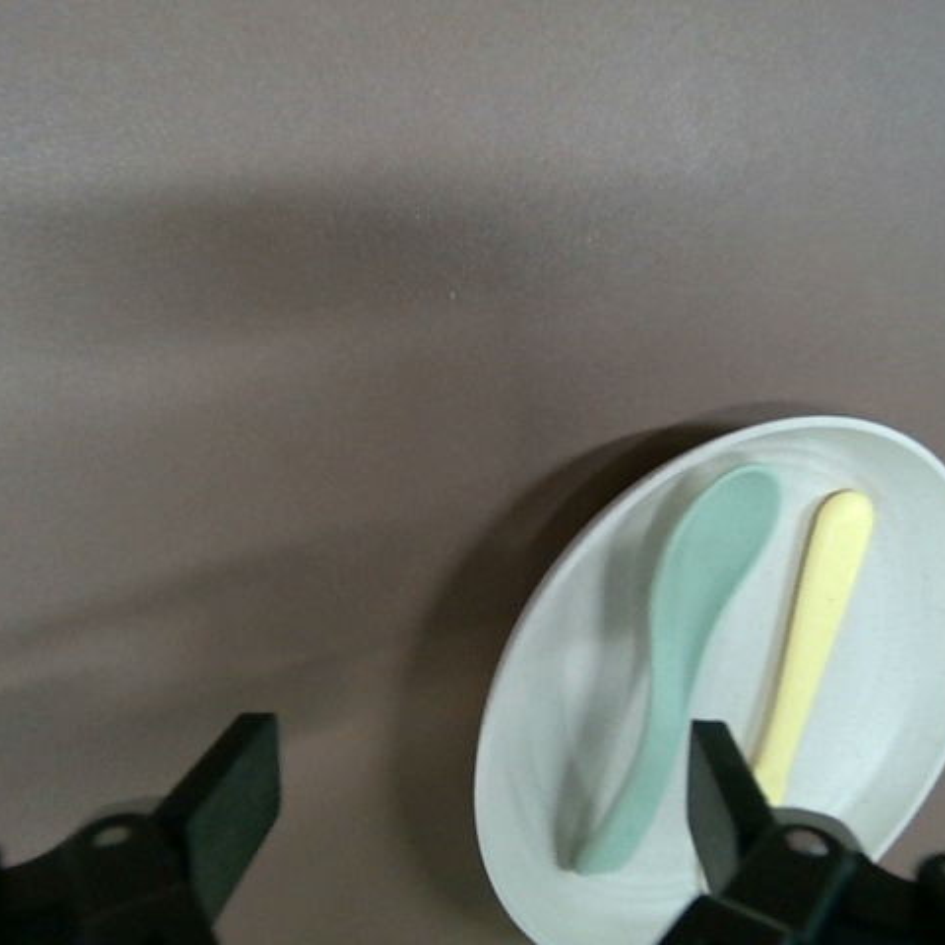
(1) Is the plate @ 567,703 farther right than the robot hand?
Solution: Yes
(2) In the image, which vertical direction moves the gripper toward the spoon @ 715,542?
Solution: up
(3) Can you say whether the spoon @ 715,542 must move left to come in line with the gripper, which is not moving?
Solution: Yes
(4) If the plate @ 567,703 were slid to the spoon @ 715,542, which way would it move in the image, down or up?
Solution: up
(5) Will moving the gripper forward by 0.052 m overshoot the spoon @ 715,542 at the fingertips?
Solution: No
